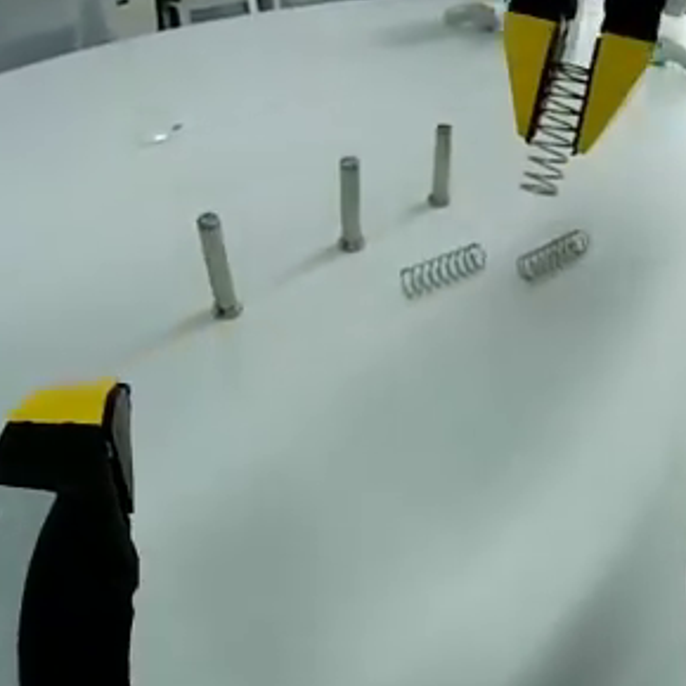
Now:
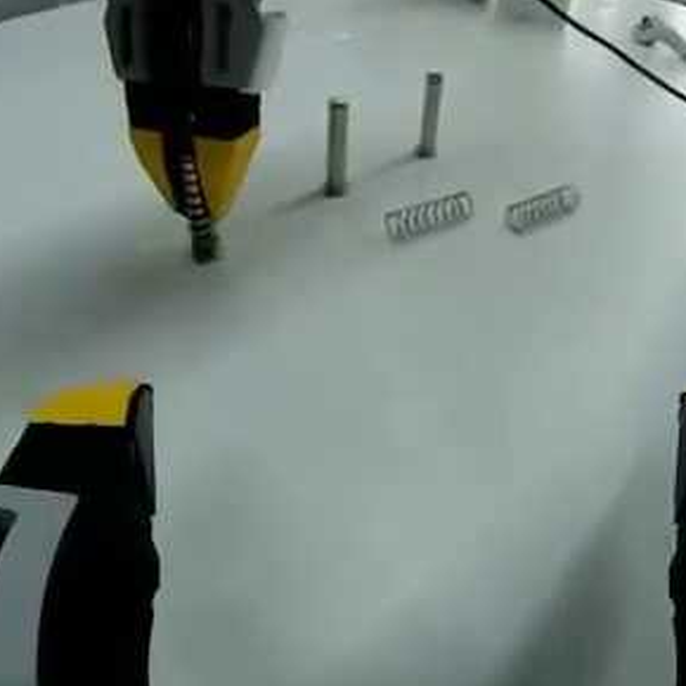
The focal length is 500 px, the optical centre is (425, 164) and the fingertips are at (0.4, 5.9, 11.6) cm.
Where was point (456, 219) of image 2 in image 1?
[469, 271]
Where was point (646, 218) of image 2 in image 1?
[657, 257]
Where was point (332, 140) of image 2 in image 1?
[345, 197]
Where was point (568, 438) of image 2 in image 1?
[582, 478]
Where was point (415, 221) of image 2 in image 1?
[428, 275]
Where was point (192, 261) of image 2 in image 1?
[213, 316]
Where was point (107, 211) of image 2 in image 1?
[131, 265]
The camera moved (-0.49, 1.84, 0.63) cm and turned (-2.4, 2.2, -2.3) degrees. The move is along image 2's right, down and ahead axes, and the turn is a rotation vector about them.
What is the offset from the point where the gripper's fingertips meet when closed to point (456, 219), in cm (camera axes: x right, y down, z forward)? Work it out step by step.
Match in image 1: (469, 271)
Lens distortion: small
Without the rotation = (469, 271) rotated by (2.4, -2.2, 2.3) degrees = (446, 250)
Disparity in y = 250 − 219 = 31 px
Pixels from centre = 250 − 164 = 86 px
Depth = (focal length × move down − pixels from centre × move ahead) / disparity = (500 × 1.84 − 86 × 0.63) / 31 = (920 − 54.18) / 31 = 865.82 / 31 = 27.9 cm
Right of the camera = (x − centre x) × depth / focal length = (456 − 425) × 27.9 / 500 = 1.7 cm
Down from the camera = (y − centre y) × depth / focal length = (219 − 164) × 27.9 / 500 = 3.1 cm
Offset = (right, down, depth) − fingertips = (1.7, 3.1, 27.9) − (0.4, 5.9, 11.6) = (1.3, -2.8, 16.3) cm
Would the fingertips close on that exact spot? no
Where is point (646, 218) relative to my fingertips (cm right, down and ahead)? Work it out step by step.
Match in image 1: (657, 257)
Lens distortion: too large to triangulate
Depth ≈ 30.5 cm
Right of the camera ≈ 14.6 cm
Down from the camera ≈ 3.6 cm
Offset = (right, down, depth) − fingertips = (14.6, 3.6, 30.5) − (0.4, 5.9, 11.6) = (14.2, -2.3, 18.9) cm
Would the fingertips close on that exact spot? no
